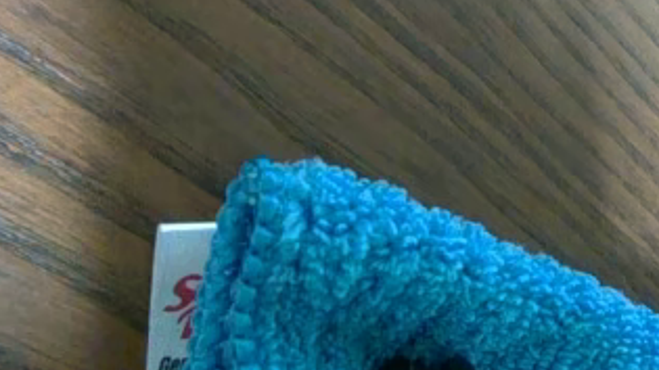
Query: how about point (147, 44), is it farther than 3.5 centimeters from the camera
A. Yes
B. No
Result: A
Query: how about point (557, 241), is it farther than 26 centimeters from the camera
A. No
B. Yes
Result: A
Query: how about point (398, 272), is it farther than 20 centimeters from the camera
A. Yes
B. No
Result: B
Query: how about point (432, 235), is it farther than 3.7 centimeters from the camera
A. Yes
B. No
Result: A
Query: how about point (3, 126), is it farther than 5.6 centimeters from the camera
A. No
B. Yes
Result: B
